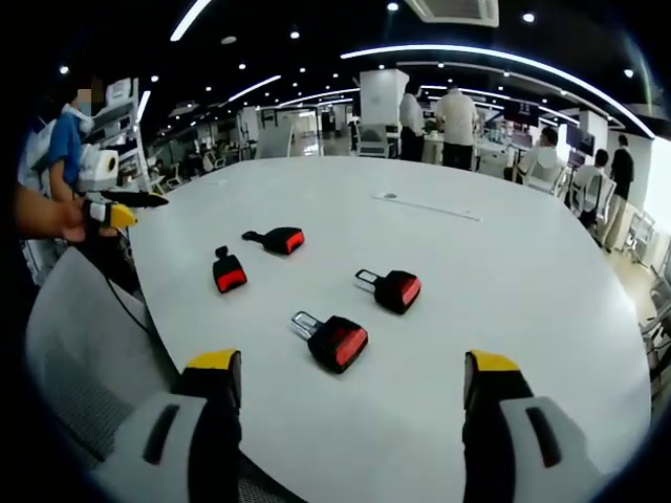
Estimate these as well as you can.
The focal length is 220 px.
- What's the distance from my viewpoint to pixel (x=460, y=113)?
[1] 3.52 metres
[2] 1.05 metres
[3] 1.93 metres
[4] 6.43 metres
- 3
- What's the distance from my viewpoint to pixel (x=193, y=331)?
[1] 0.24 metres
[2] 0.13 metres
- 1
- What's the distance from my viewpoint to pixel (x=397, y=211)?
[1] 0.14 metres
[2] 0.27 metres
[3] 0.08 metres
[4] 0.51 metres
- 4
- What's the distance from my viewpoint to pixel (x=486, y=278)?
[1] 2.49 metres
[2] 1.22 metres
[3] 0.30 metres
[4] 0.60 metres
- 3
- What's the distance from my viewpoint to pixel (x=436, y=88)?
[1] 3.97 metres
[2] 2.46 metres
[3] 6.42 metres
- 1
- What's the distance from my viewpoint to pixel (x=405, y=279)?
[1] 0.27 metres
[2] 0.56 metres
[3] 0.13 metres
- 1
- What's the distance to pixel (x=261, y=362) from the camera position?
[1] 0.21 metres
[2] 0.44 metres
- 1
